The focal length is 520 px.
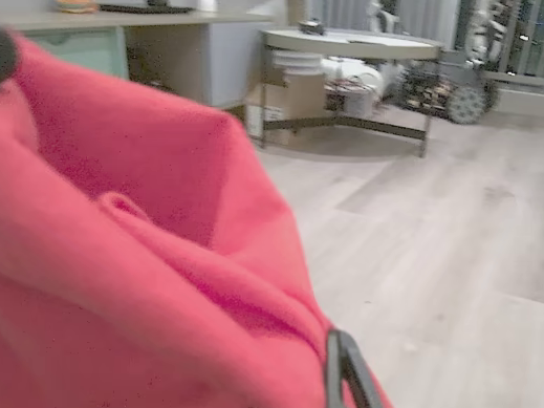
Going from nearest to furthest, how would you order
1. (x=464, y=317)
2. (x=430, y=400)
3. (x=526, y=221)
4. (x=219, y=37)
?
1. (x=430, y=400)
2. (x=464, y=317)
3. (x=526, y=221)
4. (x=219, y=37)

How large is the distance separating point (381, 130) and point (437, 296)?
4.786ft

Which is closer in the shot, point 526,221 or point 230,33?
point 526,221

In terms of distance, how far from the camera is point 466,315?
1.158 m

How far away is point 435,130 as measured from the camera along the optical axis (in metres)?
2.938

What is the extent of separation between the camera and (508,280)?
131.3cm

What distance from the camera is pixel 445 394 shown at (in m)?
0.902

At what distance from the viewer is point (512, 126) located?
314.2 cm

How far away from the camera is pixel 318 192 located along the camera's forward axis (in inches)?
74.95

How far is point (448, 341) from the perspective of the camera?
1059 millimetres

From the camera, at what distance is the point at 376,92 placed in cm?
320.9

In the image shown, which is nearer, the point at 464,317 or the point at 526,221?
the point at 464,317

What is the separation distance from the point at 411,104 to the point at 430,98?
16.6 centimetres

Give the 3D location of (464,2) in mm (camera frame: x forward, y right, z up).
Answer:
(3708, 1340, 1384)

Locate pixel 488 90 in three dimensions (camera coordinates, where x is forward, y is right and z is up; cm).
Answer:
(342.2, 141.7, 73.2)

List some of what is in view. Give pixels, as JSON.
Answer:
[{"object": "cloth", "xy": [115, 326]}]

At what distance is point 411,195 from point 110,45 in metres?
1.134

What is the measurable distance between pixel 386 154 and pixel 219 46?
86.3cm
